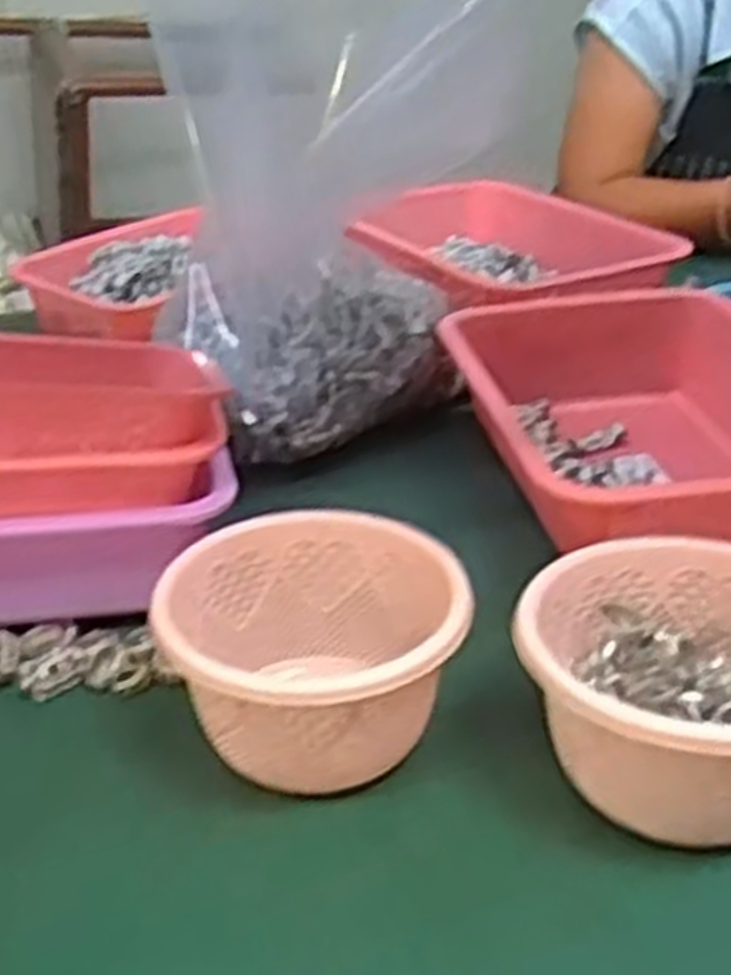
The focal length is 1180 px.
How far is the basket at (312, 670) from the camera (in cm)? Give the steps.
Edge pixels: (147, 616), (474, 614)
True size ≈ 16.2 cm
Size in pixels = sqrt((474 - 147)^2 + (616 - 614)^2) = 327 px
Depth = focal length * true size / size in pixels = 1180 * 16.2 / 327 = 58.5 cm
